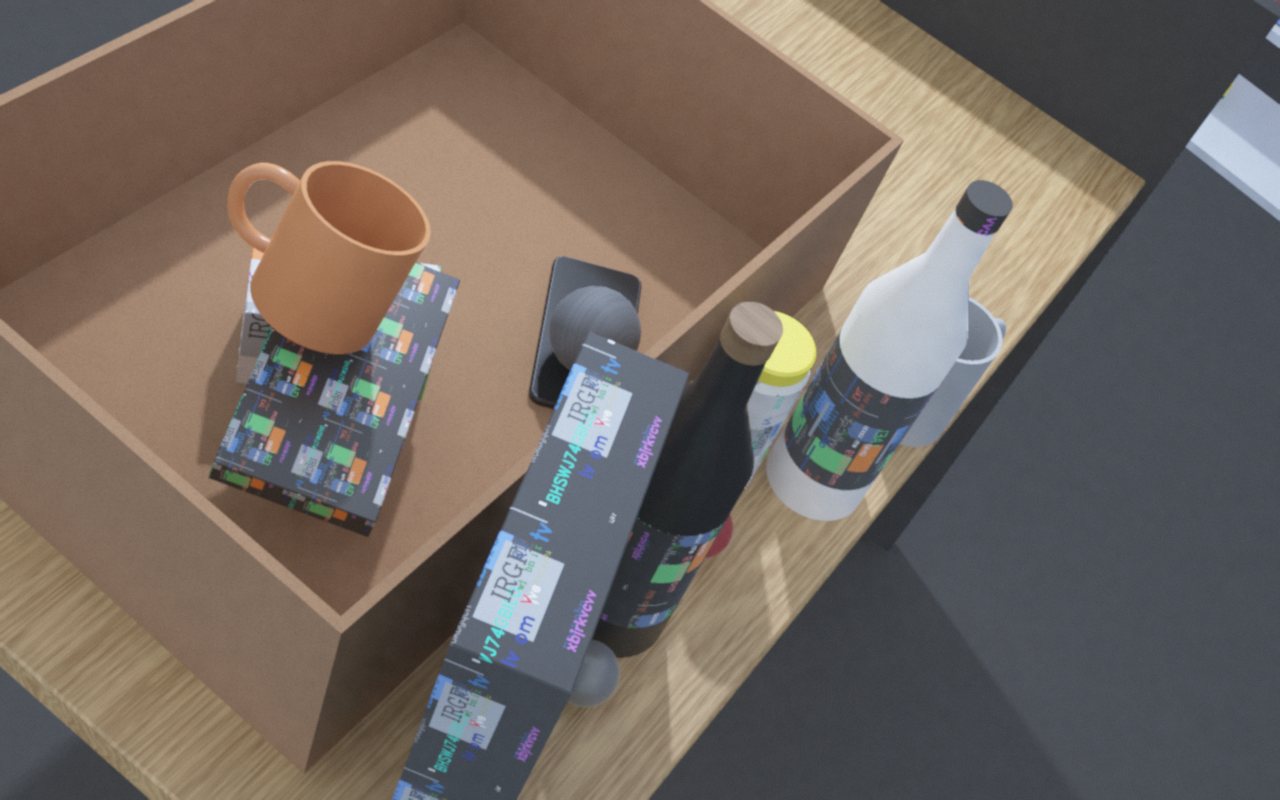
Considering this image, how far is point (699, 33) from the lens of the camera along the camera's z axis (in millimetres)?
1250

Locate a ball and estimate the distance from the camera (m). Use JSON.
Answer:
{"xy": [594, 317], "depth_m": 1.135}

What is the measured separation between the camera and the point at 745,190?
1309 millimetres

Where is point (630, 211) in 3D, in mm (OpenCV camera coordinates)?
(-8, -154, 1314)

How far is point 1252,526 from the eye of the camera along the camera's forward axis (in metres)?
2.241

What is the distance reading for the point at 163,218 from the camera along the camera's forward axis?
3.855 ft

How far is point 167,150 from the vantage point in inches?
45.45

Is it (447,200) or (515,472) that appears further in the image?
(447,200)

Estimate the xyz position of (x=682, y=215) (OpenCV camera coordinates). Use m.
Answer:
(0.035, -0.152, 1.328)

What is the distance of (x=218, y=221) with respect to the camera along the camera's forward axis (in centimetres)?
118.8

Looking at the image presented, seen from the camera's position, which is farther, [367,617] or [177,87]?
[177,87]

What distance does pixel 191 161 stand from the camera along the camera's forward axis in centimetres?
118.9

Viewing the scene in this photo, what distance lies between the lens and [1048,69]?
1.533 m

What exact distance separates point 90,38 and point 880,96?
1214 millimetres

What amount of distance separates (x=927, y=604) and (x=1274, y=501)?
0.622m

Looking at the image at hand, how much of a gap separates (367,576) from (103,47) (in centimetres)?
37.9

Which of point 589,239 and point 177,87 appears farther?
point 589,239

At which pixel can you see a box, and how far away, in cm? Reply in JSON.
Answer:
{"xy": [336, 412], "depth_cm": 99.6}

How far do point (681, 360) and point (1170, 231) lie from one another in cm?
176.2
